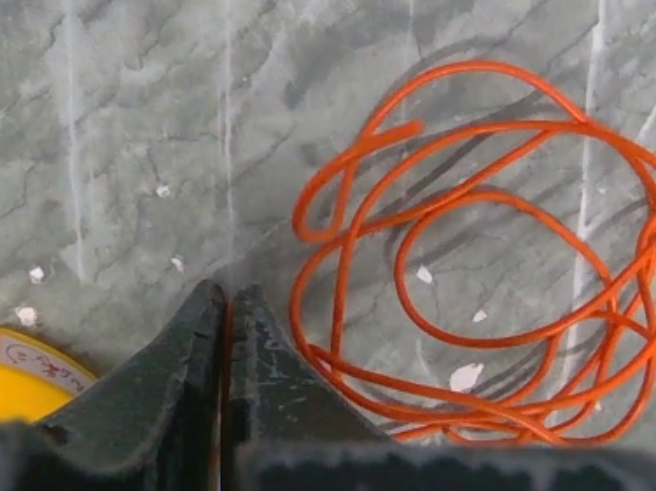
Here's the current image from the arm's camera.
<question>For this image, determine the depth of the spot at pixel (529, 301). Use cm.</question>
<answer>17.4 cm.</answer>
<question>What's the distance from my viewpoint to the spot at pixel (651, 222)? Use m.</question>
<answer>0.175 m.</answer>
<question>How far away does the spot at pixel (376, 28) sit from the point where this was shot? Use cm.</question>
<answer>14.2 cm.</answer>
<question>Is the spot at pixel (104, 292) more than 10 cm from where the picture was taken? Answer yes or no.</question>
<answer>Yes.</answer>
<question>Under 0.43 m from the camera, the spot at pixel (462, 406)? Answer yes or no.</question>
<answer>Yes.</answer>
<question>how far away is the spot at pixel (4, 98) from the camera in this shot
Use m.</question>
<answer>0.127 m.</answer>
